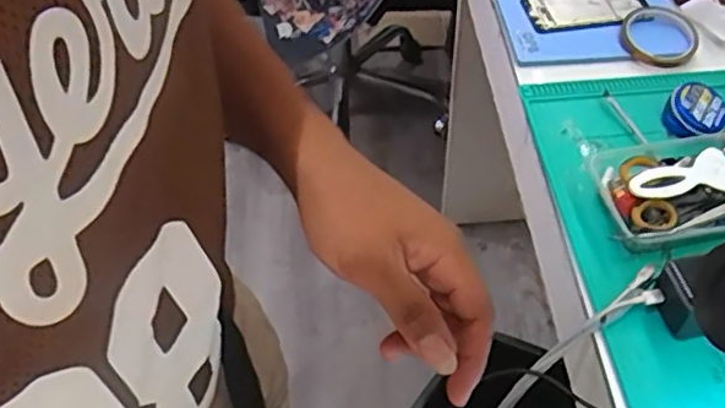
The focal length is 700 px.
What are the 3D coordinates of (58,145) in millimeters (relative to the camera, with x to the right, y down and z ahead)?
(-96, -19, 239)

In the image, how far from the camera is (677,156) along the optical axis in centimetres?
67.1

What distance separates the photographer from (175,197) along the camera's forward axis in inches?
12.74

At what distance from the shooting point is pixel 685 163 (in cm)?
64.5

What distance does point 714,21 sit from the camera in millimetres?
799

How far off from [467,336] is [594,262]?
0.302 m

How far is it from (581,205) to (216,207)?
427 millimetres

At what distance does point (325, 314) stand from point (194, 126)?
4.007 feet

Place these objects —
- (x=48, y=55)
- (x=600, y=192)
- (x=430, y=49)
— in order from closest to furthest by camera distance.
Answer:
1. (x=48, y=55)
2. (x=600, y=192)
3. (x=430, y=49)

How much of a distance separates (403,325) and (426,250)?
0.134 ft

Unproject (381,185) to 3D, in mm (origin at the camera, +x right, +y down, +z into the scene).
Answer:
(11, -10, 386)

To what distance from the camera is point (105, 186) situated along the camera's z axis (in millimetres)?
265

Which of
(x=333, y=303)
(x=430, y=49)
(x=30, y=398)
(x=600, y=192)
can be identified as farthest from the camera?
(x=430, y=49)

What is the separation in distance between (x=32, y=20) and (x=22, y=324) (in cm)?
10.9

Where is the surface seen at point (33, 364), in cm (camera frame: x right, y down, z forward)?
(-11.8, 5.9, 27.5)

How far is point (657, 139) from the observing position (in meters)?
0.714

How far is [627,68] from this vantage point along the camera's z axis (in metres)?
0.782

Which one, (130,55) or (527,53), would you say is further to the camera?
(527,53)

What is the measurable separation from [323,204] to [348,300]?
117.5cm

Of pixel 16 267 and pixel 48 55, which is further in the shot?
pixel 16 267

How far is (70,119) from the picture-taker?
240mm

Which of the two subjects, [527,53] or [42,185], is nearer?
[42,185]

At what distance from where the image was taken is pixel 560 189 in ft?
2.225
